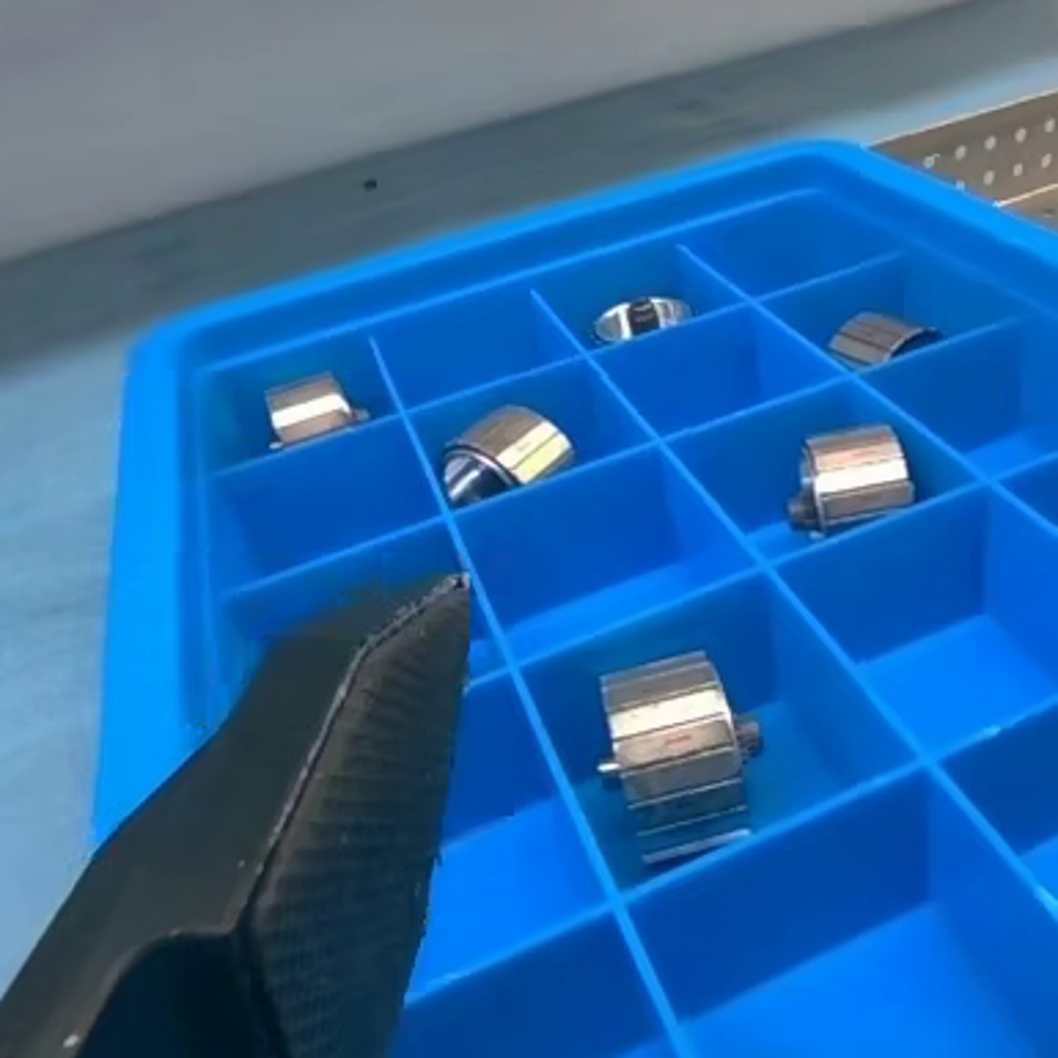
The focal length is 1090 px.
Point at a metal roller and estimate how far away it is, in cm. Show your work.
Position in the image: (850, 468)
Endpoints: (801, 490), (904, 460)
Apparent span = sqrt((904 - 801)**2 + (490 - 460)**2) = 107 px
Real span ~ 2.5 cm
Distance from the camera = focal length * real span / apparent span = 1090 * 2.5 / 107 = 25.5 cm
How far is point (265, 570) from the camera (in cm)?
27.6
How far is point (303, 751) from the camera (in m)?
0.069
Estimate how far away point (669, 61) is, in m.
0.671
